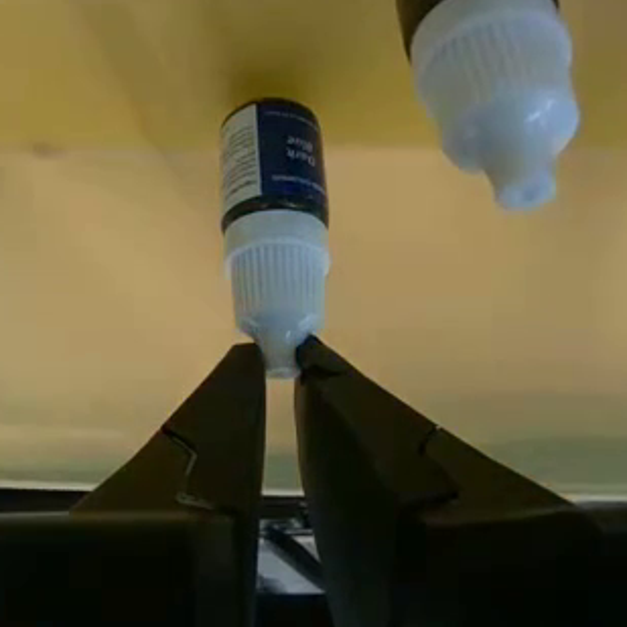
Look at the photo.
Tip to tip, the small blue-labelled bottle @ 268,212 measures about 47 mm.
The physical width of the small blue-labelled bottle @ 268,212 comes out to 17 mm.
The camera sees the small blue-labelled bottle @ 268,212 at a depth of 104 mm.
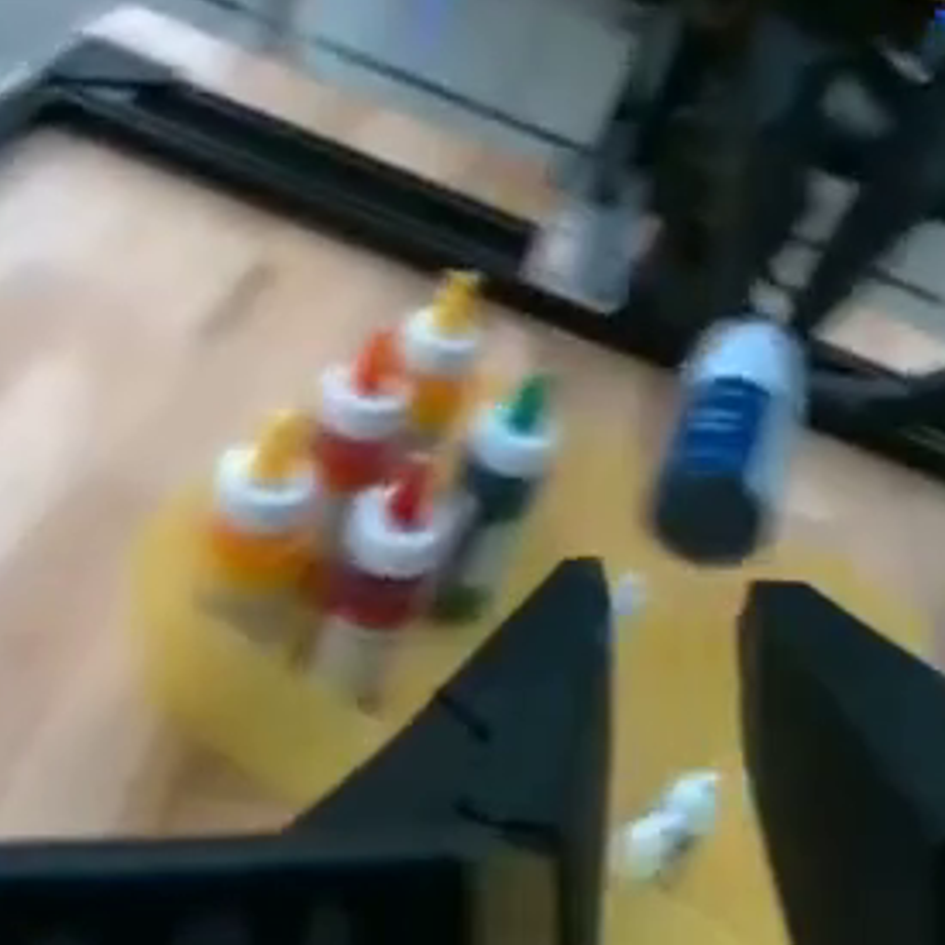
The physical width of the bottle @ 723,438 comes out to 17 mm.
The camera sees the bottle @ 723,438 at a depth of 157 mm.
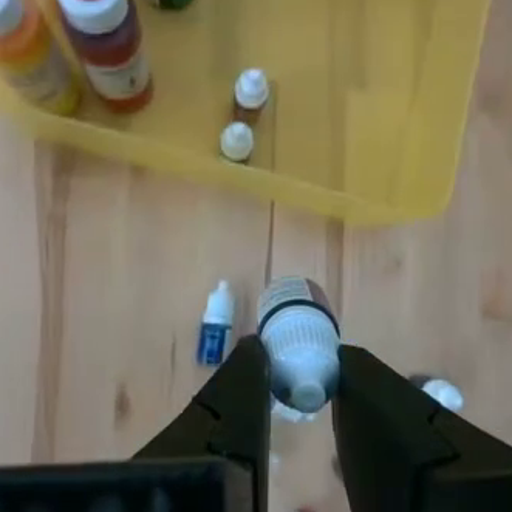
The physical width of the small food coloring vial @ 297,336 comes out to 15 mm.
The camera sees the small food coloring vial @ 297,336 at a depth of 101 mm.
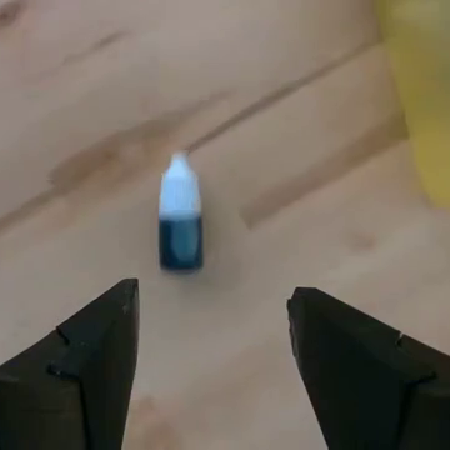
The physical width of the stray blue bottle @ 179,230 comes out to 17 mm.
The camera sees the stray blue bottle @ 179,230 at a depth of 165 mm.
